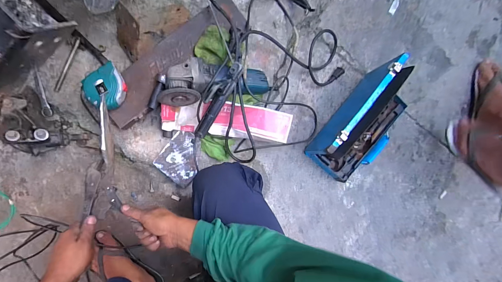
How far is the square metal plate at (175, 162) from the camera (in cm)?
65.8
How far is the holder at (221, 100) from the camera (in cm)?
56.2
